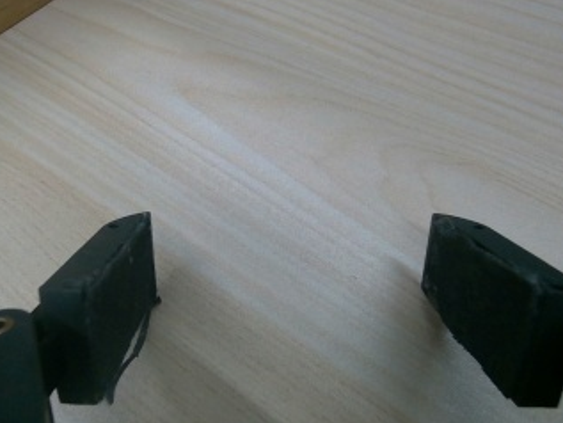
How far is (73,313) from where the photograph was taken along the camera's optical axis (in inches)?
2.29

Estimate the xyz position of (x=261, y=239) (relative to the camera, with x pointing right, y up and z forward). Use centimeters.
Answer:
(-0.6, -0.8, 11.3)

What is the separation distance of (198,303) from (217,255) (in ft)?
0.05

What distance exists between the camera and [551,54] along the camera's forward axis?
160 millimetres

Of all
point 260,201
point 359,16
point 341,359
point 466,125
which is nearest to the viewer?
point 341,359

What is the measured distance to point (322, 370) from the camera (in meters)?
0.10

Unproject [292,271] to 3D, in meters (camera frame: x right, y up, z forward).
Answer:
(0.003, -0.017, 0.108)

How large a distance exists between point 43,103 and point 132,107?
0.108ft

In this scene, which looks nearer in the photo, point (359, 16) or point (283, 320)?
point (283, 320)

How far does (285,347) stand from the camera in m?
0.10

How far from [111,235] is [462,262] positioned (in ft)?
0.23

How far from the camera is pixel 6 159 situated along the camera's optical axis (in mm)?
121

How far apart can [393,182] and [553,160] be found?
5.5 cm

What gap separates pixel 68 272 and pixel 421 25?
0.17 metres

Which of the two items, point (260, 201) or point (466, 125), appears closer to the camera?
point (260, 201)

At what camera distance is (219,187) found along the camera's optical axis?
0.12 meters

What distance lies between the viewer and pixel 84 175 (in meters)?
0.12

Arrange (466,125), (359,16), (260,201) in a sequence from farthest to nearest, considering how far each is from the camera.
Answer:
(359,16)
(466,125)
(260,201)

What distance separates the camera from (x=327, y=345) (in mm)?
99

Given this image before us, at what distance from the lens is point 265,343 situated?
98 mm

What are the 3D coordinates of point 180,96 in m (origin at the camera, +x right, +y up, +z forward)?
(-0.037, 0.042, 0.139)

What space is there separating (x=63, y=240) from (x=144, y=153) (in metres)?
0.04
